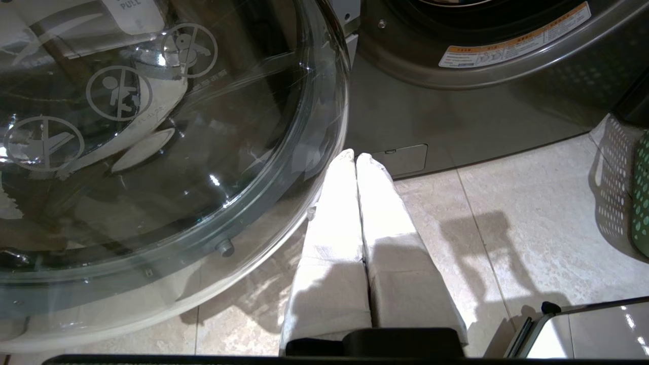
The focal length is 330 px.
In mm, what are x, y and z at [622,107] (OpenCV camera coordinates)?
(697, -181, 764)

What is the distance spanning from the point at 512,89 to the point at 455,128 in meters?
0.119

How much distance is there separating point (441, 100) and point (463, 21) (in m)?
0.129

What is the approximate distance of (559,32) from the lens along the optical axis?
1.771 ft

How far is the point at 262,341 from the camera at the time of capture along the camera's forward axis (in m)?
0.701

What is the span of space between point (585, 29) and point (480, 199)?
14.72 inches

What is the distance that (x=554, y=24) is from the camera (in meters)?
0.533

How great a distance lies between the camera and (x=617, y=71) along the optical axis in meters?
0.616

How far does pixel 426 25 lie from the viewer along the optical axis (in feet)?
1.652

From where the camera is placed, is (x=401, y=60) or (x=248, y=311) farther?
(x=248, y=311)

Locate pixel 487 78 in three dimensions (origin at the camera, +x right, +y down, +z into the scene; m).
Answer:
(0.284, -0.185, 0.570)

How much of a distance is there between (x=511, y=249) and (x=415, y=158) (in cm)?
28.0

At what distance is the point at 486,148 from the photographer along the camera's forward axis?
751 millimetres

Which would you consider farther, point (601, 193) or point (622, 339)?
point (601, 193)

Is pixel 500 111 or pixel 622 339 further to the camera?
pixel 500 111

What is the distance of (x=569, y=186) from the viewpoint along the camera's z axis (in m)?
0.744

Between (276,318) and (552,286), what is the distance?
0.571 metres

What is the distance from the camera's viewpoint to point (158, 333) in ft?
2.422

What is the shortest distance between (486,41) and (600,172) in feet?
1.522

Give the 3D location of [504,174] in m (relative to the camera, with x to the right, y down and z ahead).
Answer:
(0.431, -0.027, 0.786)

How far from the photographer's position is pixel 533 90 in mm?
615
